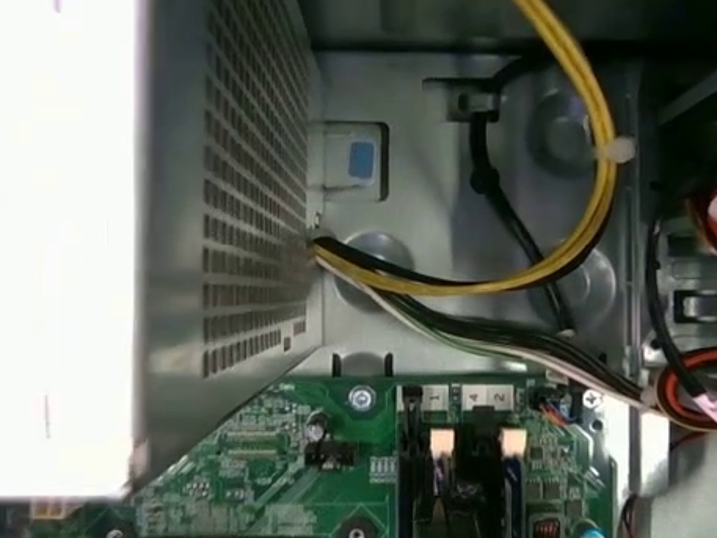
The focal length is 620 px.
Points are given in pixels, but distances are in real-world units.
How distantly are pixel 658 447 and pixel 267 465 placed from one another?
0.13 metres

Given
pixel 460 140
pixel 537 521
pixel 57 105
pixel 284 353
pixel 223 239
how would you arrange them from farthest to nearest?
1. pixel 460 140
2. pixel 537 521
3. pixel 284 353
4. pixel 223 239
5. pixel 57 105

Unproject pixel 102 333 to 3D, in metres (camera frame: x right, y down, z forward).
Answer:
(-0.022, 0.006, 0.056)

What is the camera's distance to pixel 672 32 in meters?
0.18

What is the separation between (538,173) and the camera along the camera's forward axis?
207 millimetres

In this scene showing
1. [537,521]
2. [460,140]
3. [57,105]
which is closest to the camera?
[57,105]

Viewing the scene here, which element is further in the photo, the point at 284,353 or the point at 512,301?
the point at 512,301

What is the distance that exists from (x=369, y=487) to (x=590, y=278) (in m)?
0.10

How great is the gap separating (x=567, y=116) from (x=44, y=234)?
186 millimetres

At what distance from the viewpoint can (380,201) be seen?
0.688 ft

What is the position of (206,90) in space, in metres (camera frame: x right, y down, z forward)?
(-0.018, -0.022, 0.077)

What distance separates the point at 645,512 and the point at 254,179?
0.18m

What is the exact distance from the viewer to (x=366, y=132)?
21.1 centimetres

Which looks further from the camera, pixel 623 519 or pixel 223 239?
pixel 623 519

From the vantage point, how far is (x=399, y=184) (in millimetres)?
209

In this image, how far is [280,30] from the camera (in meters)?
0.13

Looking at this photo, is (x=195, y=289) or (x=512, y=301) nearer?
(x=195, y=289)

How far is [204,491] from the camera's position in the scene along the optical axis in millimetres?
197

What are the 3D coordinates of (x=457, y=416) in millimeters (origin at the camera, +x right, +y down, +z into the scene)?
(31, 46, 193)

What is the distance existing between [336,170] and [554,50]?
97 millimetres

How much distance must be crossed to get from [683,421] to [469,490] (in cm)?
6.5

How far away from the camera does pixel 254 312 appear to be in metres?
0.10

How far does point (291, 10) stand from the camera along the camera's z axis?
14.2cm
